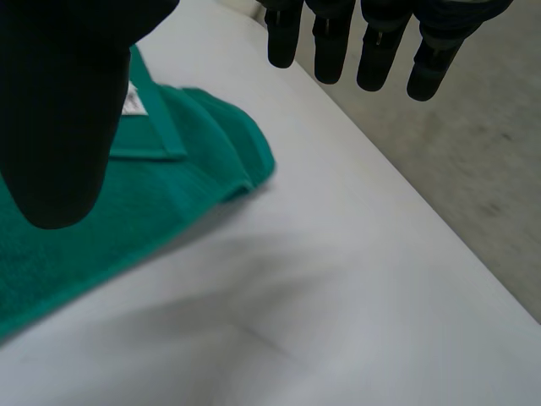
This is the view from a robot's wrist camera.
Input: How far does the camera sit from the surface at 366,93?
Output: 717 mm.
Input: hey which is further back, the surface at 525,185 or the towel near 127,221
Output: The surface at 525,185.
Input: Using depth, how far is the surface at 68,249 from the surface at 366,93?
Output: 671 mm.
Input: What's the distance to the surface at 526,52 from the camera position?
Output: 520 mm.
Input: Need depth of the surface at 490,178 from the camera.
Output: 561 mm.
